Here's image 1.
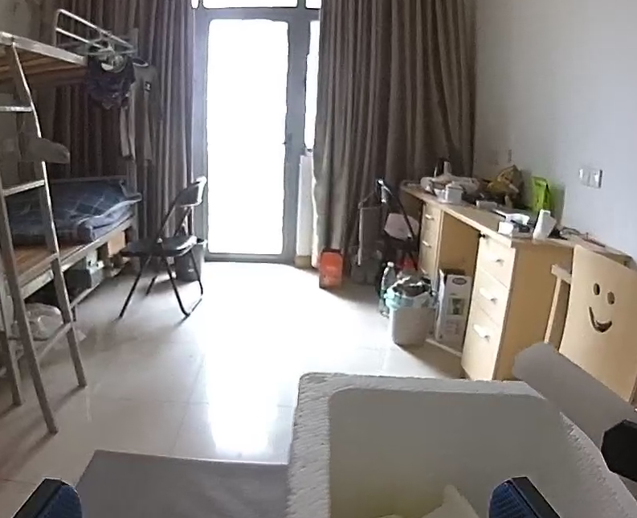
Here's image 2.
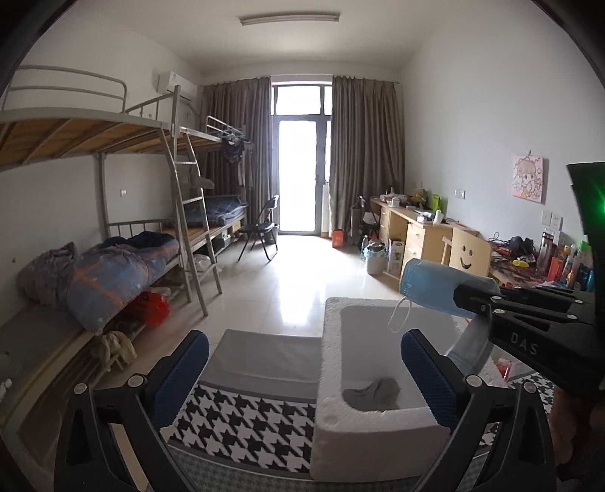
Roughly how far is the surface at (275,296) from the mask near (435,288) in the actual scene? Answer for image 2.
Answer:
Close to 189 centimetres.
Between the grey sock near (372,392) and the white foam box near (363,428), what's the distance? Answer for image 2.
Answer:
I'd say 18 centimetres.
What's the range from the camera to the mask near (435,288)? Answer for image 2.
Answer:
Close to 17 centimetres.
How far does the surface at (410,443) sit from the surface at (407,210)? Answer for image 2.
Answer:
Straight line: 247 centimetres.
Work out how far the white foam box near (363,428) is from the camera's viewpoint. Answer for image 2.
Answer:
The depth is 12 centimetres.
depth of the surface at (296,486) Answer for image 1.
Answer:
It's about 19 centimetres away.
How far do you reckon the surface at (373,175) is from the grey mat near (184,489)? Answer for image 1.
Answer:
approx 330 centimetres
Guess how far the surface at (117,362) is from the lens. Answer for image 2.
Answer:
I'd say 98 centimetres.
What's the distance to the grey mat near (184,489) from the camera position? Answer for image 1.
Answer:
Close to 39 centimetres.
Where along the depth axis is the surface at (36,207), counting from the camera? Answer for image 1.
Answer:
Close to 266 centimetres.
